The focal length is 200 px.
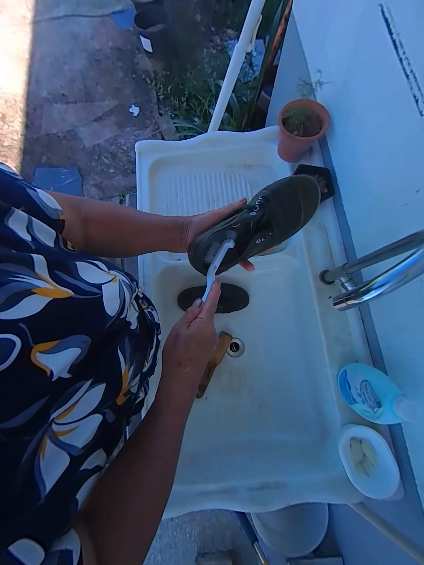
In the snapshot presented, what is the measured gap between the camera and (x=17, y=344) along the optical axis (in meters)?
0.151

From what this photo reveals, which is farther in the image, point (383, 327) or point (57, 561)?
point (383, 327)

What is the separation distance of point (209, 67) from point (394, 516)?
2.814 metres

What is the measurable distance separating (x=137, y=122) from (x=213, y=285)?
1.999 metres

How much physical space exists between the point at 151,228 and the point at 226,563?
5.537 feet

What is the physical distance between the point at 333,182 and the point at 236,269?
36.6 centimetres

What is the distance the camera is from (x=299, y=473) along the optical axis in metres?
0.478

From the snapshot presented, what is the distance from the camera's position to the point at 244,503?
43.7 centimetres

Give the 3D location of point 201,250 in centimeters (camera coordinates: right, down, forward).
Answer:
(-1.7, -5.2, 32.7)

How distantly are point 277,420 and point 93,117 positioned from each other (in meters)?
2.464

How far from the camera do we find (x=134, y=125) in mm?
1669

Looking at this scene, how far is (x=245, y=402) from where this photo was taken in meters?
0.656

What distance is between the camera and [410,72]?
0.337 metres

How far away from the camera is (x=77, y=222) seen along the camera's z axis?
1.003ft

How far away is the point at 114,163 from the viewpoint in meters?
1.590

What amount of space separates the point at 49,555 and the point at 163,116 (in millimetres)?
2287

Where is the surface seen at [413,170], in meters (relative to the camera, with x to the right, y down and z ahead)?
(0.350, -0.195, 0.346)

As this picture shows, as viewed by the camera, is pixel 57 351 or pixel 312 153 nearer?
pixel 57 351

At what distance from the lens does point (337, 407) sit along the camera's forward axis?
1.622 feet

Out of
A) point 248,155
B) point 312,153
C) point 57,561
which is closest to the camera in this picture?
point 57,561

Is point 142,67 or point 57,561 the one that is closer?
point 57,561

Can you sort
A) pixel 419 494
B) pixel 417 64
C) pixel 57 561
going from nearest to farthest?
pixel 57 561, pixel 417 64, pixel 419 494

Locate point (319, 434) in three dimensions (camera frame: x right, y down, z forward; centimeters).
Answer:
(30.4, 42.9, 56.2)
